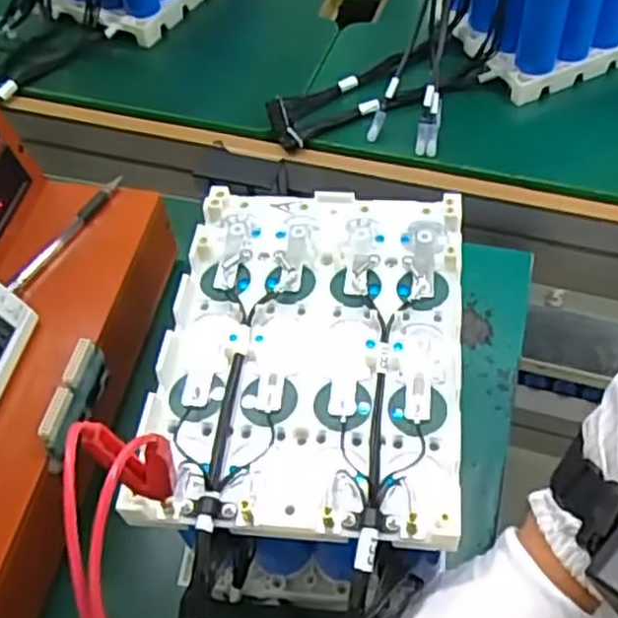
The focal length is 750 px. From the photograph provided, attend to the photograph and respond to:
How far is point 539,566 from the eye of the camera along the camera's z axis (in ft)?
1.177

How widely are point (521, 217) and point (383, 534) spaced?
1.291 feet

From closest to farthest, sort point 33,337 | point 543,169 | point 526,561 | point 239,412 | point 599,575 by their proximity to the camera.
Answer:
point 599,575 → point 526,561 → point 239,412 → point 33,337 → point 543,169

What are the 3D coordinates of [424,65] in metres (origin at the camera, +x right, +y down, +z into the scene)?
(0.121, -0.254, 0.765)

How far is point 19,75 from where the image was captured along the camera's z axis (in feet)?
2.701

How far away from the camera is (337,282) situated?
1.567ft

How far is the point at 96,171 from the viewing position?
32.81 inches

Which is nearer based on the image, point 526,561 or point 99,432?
point 99,432

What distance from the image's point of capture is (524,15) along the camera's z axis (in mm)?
693

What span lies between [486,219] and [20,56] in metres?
0.547

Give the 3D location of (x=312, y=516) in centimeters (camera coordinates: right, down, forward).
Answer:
(0.2, 10.7, 38.9)

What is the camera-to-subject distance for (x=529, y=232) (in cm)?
69.1

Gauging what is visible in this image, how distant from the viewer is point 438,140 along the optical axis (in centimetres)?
71.4

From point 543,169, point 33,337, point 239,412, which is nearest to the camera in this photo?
point 239,412

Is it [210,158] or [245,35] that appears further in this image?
[245,35]

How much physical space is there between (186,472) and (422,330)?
15.9 cm

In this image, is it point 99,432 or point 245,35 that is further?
point 245,35

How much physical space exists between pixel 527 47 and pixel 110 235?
443 mm

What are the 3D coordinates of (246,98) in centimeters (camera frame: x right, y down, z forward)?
(-7.1, -24.5, 86.0)

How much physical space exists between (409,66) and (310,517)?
0.556 m

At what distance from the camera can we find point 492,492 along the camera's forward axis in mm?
548

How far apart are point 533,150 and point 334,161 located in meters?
0.206

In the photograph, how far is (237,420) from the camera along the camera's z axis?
0.428 meters
